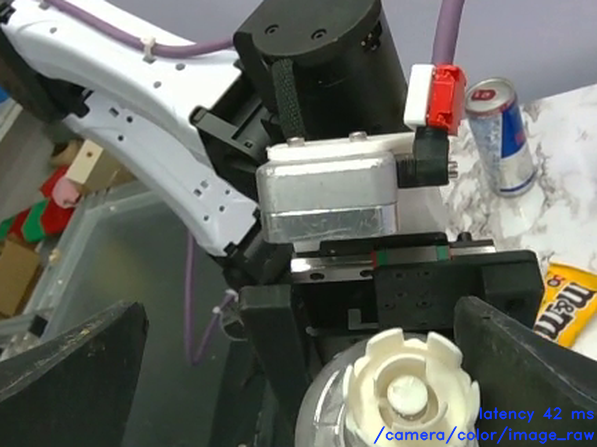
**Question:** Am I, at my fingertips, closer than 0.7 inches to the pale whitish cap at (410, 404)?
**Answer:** No

